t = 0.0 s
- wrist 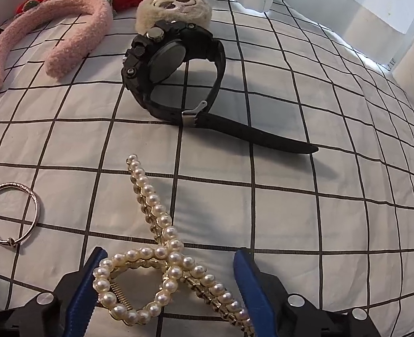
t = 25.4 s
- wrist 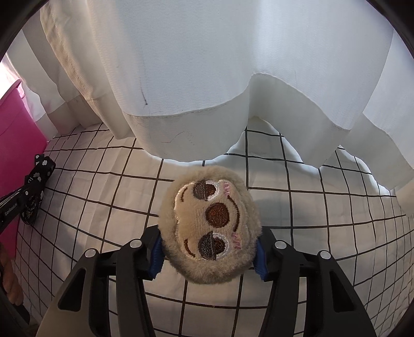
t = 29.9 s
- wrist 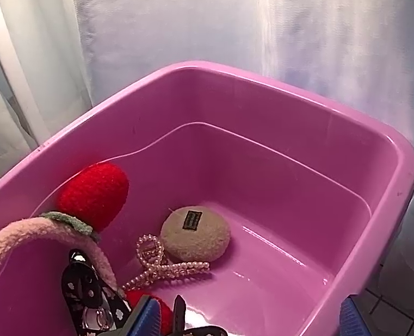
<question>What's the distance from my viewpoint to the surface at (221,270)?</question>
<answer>340 mm</answer>
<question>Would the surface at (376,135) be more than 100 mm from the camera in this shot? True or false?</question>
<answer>True</answer>
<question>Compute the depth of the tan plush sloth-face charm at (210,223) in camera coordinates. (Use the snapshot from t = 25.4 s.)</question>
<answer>83 mm</answer>
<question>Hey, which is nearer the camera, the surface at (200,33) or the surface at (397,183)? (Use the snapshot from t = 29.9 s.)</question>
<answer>The surface at (397,183)</answer>
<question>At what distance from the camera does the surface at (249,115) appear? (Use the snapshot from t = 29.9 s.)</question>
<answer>279 mm</answer>
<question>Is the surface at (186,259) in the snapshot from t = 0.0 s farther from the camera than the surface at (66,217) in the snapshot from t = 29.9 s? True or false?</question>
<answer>False</answer>
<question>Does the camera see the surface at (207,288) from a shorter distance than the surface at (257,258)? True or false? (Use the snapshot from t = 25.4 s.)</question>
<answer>False</answer>
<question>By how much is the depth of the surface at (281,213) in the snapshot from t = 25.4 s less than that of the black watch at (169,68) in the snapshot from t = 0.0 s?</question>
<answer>21 mm</answer>
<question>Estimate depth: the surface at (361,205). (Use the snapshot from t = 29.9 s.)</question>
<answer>241 mm</answer>
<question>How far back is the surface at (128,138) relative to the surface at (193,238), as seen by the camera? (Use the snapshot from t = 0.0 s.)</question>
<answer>22 mm</answer>
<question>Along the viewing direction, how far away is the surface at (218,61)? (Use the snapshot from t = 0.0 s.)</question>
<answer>143 mm</answer>
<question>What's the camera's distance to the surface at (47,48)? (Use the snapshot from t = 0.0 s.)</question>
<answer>185 mm</answer>
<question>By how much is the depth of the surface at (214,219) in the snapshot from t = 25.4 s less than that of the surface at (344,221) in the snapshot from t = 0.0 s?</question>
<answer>57 mm</answer>
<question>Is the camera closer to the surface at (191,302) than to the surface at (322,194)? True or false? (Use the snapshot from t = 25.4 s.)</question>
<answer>True</answer>
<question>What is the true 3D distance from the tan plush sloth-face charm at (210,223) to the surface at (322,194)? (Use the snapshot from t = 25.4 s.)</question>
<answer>131 mm</answer>
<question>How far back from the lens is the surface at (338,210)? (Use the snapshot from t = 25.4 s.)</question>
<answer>125 mm</answer>
